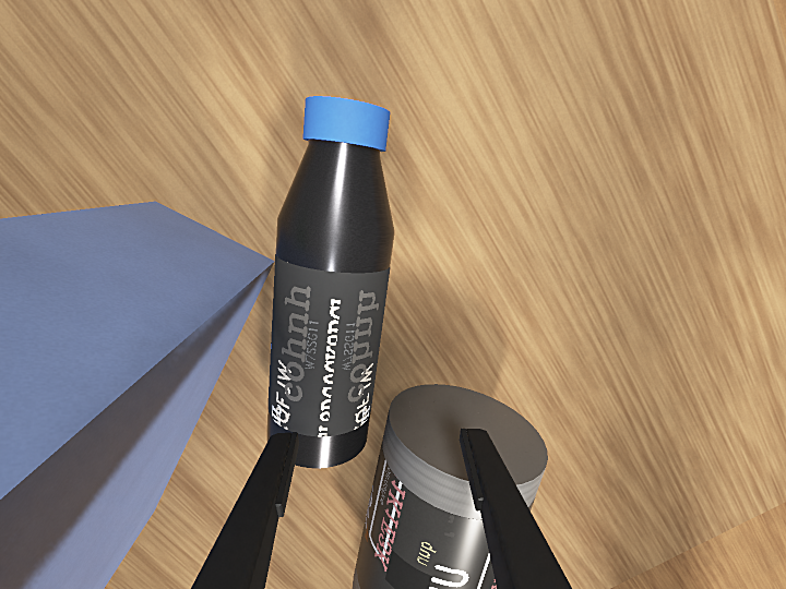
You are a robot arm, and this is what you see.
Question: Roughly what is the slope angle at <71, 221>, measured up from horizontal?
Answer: Around 90 deg

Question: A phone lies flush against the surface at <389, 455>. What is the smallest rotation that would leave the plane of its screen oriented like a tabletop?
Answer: Around 73 deg

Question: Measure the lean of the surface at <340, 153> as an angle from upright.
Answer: Around 71 deg

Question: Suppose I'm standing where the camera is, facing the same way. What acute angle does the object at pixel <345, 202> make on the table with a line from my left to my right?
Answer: Around 82 deg

